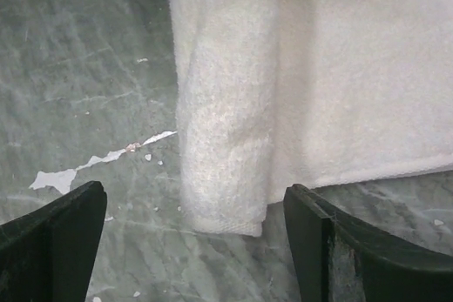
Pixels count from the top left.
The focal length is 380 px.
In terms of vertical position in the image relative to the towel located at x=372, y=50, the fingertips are further down.
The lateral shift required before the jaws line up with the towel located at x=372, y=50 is 8.0 cm to the right.
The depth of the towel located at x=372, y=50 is 17.1 cm.
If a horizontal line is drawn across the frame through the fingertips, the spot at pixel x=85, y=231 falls below it.
